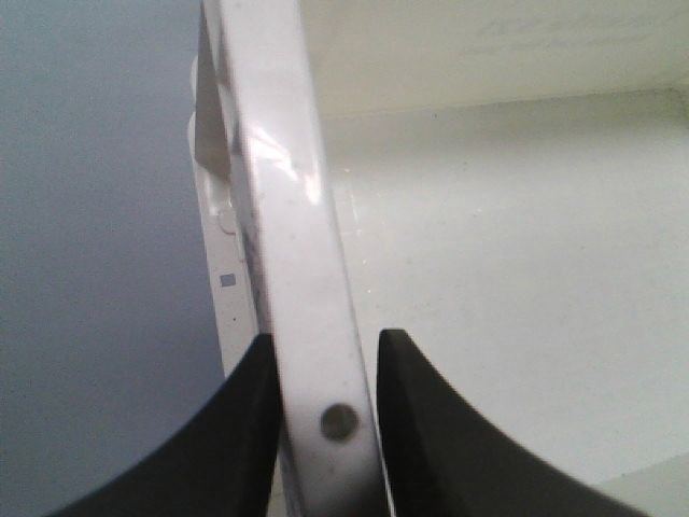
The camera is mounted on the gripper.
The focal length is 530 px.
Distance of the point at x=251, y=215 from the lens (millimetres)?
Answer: 107 mm.
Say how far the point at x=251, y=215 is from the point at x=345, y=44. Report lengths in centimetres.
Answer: 16 cm.
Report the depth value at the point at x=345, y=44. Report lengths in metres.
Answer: 0.24 m.
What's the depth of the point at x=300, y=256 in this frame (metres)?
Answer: 0.10 m.
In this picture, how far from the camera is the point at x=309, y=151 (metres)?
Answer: 0.11 m.
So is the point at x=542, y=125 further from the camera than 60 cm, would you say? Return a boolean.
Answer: False
